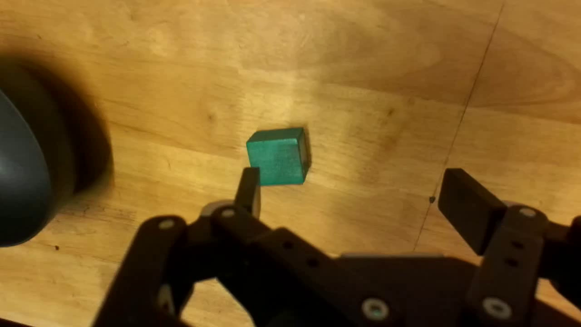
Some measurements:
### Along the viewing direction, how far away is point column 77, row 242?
0.368 metres

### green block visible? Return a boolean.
True

